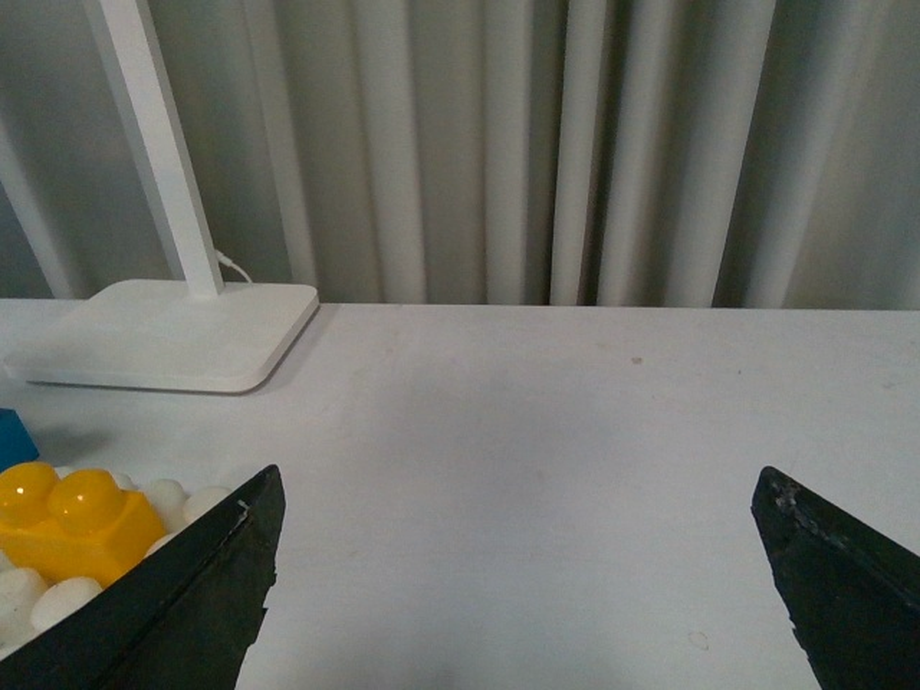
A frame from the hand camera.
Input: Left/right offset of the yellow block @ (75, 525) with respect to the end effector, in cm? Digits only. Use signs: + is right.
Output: -16.5
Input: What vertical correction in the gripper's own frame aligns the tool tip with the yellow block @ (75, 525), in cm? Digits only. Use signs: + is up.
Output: -10.7
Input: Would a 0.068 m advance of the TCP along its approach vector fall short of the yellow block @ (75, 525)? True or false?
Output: True.
